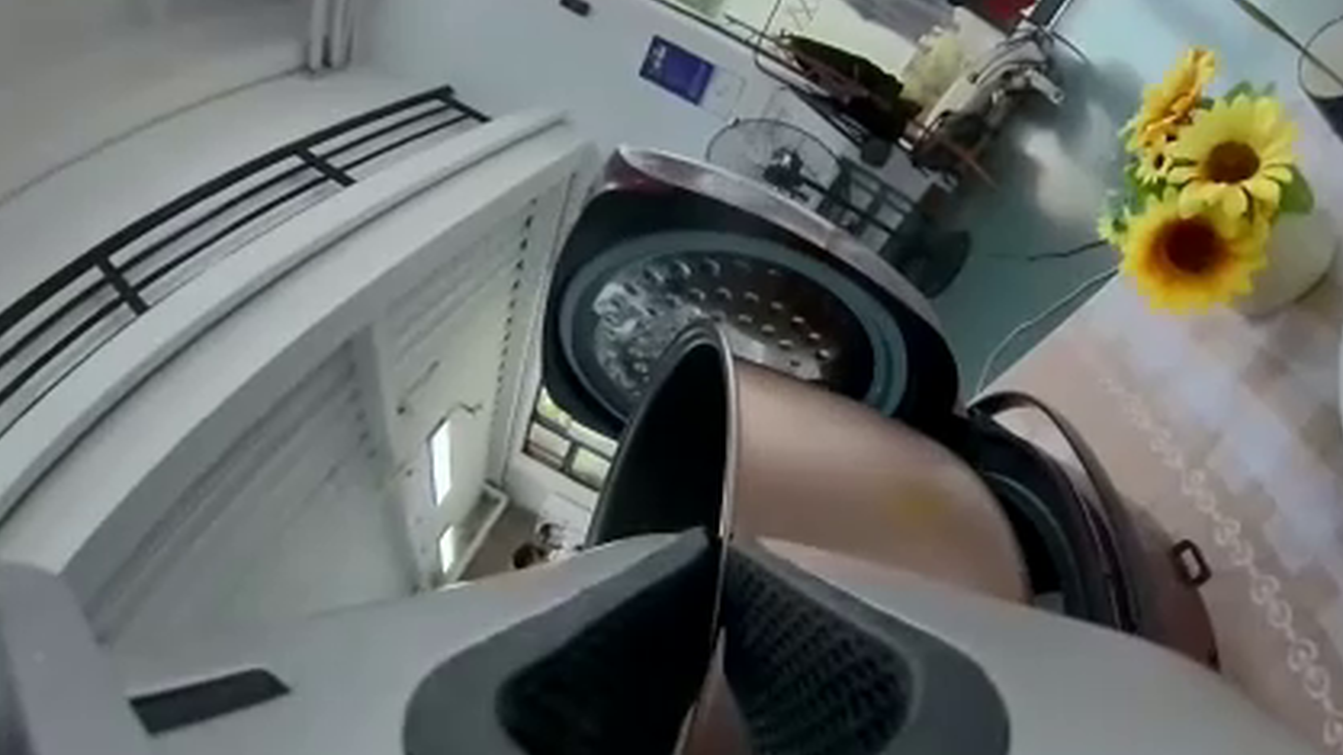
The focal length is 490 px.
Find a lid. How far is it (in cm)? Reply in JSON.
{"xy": [679, 242], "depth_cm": 25.1}
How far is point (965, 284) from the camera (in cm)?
222.9
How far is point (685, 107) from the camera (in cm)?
303.5
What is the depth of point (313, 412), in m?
2.043
